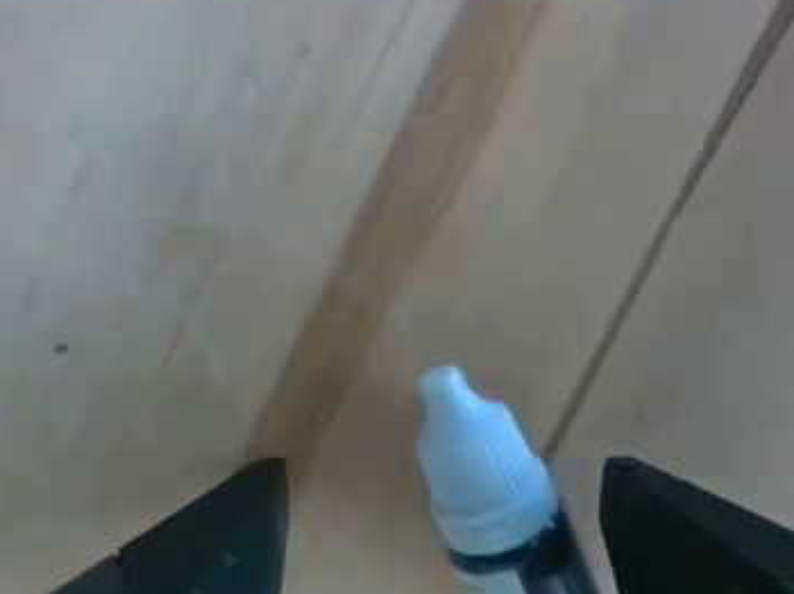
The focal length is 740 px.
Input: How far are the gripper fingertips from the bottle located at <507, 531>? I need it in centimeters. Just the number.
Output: 1.0
